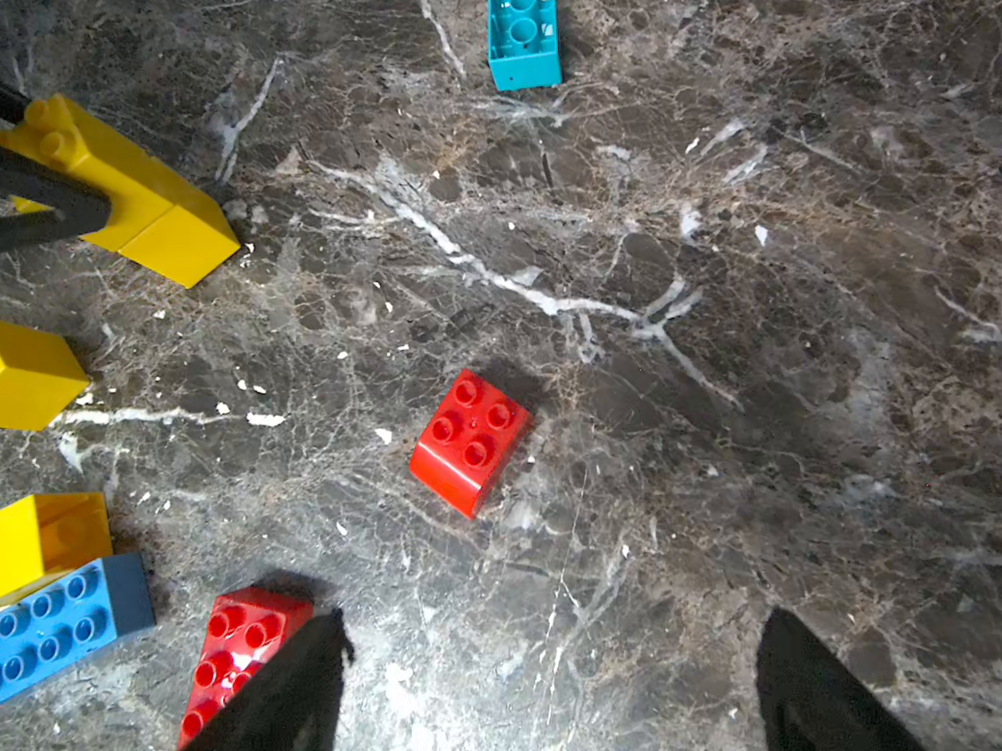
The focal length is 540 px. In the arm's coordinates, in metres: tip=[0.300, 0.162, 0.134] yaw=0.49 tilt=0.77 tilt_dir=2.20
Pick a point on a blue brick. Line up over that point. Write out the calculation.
Blue brick: pixel (88, 607)
Spot straight below the gripper: (585, 567)
Gap right in the image ≈ -0.200 m
Gap up in the image ≈ -0.017 m
Image right, in the arm's axes = (cos(yaw), sin(yaw)) = (cos(0.49), sin(0.49)) = (0.882, 0.471)
Image up, in the arm's axes = (-sin(yaw), cos(yaw)) = (-0.471, 0.882)
Move = gap right × image right + gap up × image up = -0.200 × (0.882, 0.471) + (-0.017) × (-0.471, 0.882) = (-0.168, -0.109) m
New position = tip + move = (0.300, 0.162) + (-0.168, -0.109) = (0.132, 0.053) m
Distance to move = √((-0.168)² + (-0.109)²) = 0.200 m
Lined up before moving (within 0.02 m)? 0.200 ≥ 0.02, so no
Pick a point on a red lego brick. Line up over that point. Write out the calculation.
Red lego brick: pixel (477, 428)
Spot straight below the gripper: (585, 567)
Gap right in the image ≈ -0.041 m
Gap up in the image ≈ 0.049 m
Image right, in the arm's axes = (cos(yaw), sin(yaw)) = (cos(0.49), sin(0.49)) = (0.882, 0.471)
Image up, in the arm's axes = (-sin(yaw), cos(yaw)) = (-0.471, 0.882)
Move = gap right × image right + gap up × image up = -0.041 × (0.882, 0.471) + 0.049 × (-0.471, 0.882) = (-0.059, 0.024) m
New position = tip + move = (0.300, 0.162) + (-0.059, 0.024) = (0.241, 0.186) m
Distance to move = √((-0.059)² + 0.024²) = 0.064 m
Lined up before moving (within 0.02 m)? 0.064 ≥ 0.02, so no
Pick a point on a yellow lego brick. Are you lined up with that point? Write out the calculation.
Yellow lego brick: pixel (41, 537)
Spot straight below the gripper: (585, 567)
Gap right in the image ≈ -0.215 m
Gap up in the image ≈ 0.008 m
Image right, in the arm's axes = (cos(yaw), sin(yaw)) = (cos(0.49), sin(0.49)) = (0.882, 0.471)
Image up, in the arm's axes = (-sin(yaw), cos(yaw)) = (-0.471, 0.882)
Move = gap right × image right + gap up × image up = -0.215 × (0.882, 0.471) + 0.008 × (-0.471, 0.882) = (-0.193, -0.094) m
New position = tip + move = (0.300, 0.162) + (-0.193, -0.094) = (0.107, 0.068) m
Distance to move = √((-0.193)² + (-0.094)²) = 0.215 m
Lined up (within 0.02 m)? 0.215 ≥ 0.02, so no
